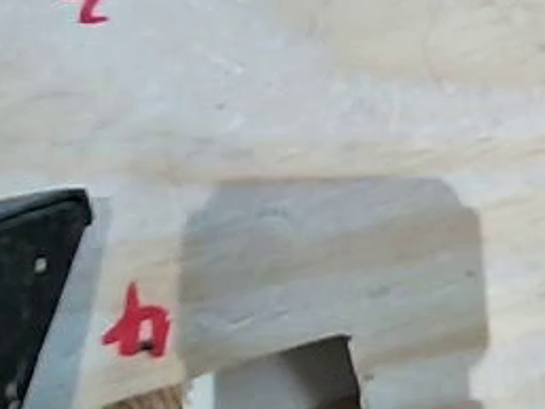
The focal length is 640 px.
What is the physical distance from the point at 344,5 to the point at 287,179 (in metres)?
0.032

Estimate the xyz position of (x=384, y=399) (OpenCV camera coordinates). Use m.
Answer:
(0.016, 0.028, 0.093)

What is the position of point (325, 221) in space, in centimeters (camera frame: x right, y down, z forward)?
(0.8, 0.3, 10.0)

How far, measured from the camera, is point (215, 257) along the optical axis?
10.2 centimetres

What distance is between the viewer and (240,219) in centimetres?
10.3

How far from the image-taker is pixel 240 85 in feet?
0.360

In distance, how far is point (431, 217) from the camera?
99 millimetres

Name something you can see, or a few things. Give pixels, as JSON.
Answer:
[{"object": "notch", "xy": [329, 352]}]

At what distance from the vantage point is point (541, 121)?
3.99 inches

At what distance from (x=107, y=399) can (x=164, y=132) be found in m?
0.042

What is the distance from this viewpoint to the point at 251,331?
96mm

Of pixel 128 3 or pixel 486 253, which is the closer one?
pixel 486 253

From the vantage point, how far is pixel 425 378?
0.092m

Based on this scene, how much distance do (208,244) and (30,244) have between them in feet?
0.078

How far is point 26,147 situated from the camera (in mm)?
117
